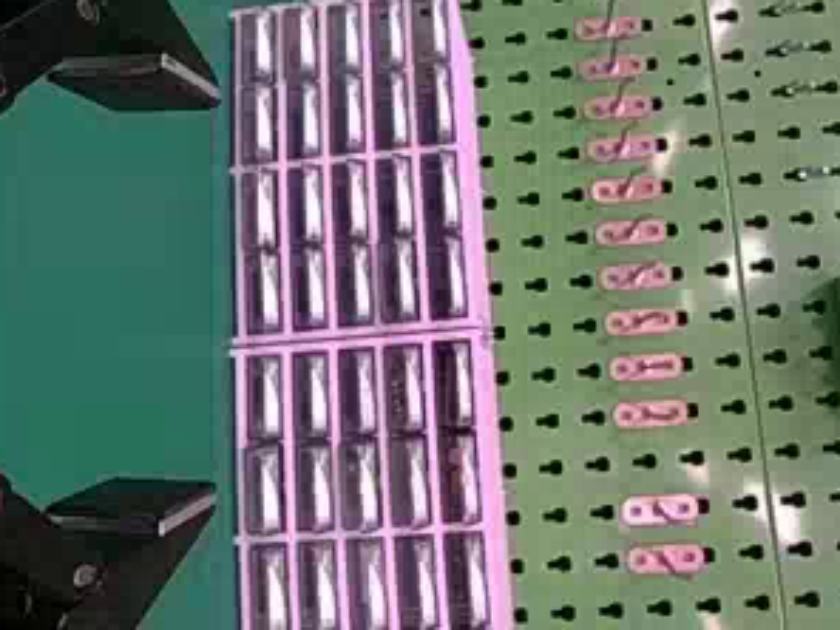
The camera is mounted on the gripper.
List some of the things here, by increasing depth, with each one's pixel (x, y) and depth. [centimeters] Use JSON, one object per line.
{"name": "pink pegboard hook", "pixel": [648, 560], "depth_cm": 63.4}
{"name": "pink pegboard hook", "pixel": [668, 509], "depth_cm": 63.9}
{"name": "pink pegboard hook", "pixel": [648, 412], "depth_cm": 65.2}
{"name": "pink pegboard hook", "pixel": [656, 364], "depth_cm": 66.0}
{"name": "pink pegboard hook", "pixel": [625, 322], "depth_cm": 66.9}
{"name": "pink pegboard hook", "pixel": [651, 273], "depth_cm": 67.3}
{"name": "pink pegboard hook", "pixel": [642, 231], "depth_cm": 68.3}
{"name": "pink pegboard hook", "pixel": [639, 185], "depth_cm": 69.1}

